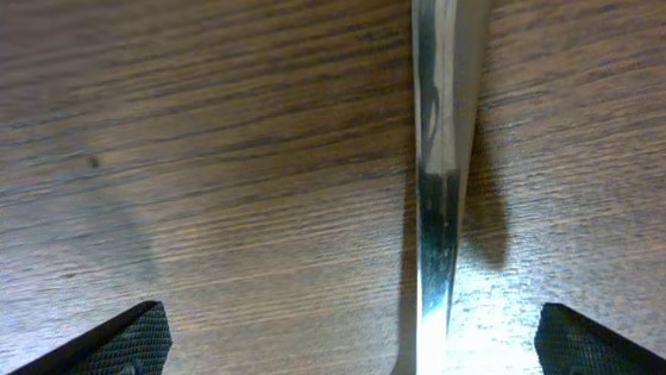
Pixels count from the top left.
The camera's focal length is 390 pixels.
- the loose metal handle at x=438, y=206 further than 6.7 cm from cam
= yep
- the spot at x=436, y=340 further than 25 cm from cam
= nope
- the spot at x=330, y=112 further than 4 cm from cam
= yep
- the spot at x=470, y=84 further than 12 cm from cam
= nope
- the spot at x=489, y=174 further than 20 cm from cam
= nope
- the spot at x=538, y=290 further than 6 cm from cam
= yep
